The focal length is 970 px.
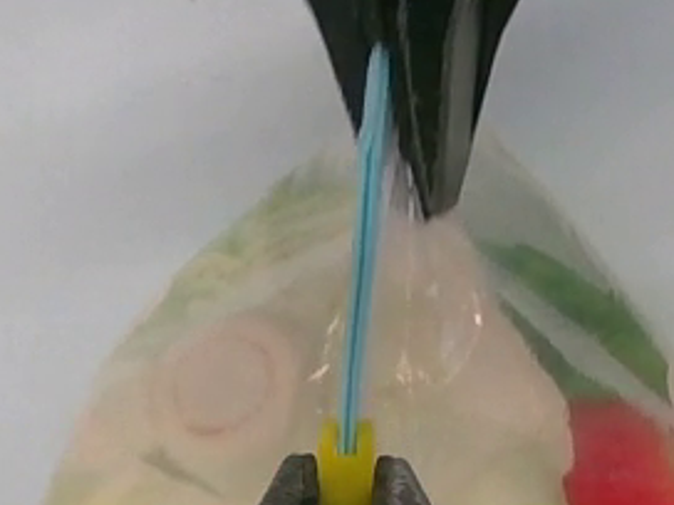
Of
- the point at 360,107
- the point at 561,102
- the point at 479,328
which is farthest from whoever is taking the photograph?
the point at 561,102

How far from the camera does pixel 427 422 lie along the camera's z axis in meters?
0.175

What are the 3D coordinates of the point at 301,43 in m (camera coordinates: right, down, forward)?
(-0.013, -0.082, 0.385)

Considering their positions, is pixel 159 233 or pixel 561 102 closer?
pixel 561 102

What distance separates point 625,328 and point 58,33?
273 millimetres

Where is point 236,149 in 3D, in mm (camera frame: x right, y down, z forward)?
(-39, -41, 388)

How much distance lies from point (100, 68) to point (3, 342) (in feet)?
0.410

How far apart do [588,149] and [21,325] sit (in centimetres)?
24.6

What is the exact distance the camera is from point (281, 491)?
0.123 metres

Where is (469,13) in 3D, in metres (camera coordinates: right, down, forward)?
(0.017, -0.030, 0.125)

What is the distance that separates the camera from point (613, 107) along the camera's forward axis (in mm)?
335

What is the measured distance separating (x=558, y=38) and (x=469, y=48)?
228mm

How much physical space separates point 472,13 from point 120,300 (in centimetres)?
29.4

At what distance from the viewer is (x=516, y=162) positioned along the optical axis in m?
0.343

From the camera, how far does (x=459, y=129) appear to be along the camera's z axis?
14.0 centimetres

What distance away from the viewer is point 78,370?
1.307ft

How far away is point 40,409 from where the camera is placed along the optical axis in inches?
15.80

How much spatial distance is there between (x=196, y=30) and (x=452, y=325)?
256mm

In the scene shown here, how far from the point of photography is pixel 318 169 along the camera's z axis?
1.225ft

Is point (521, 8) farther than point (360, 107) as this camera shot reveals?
Yes

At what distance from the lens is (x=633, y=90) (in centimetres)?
33.4

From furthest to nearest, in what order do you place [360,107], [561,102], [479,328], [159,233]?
[159,233], [561,102], [479,328], [360,107]
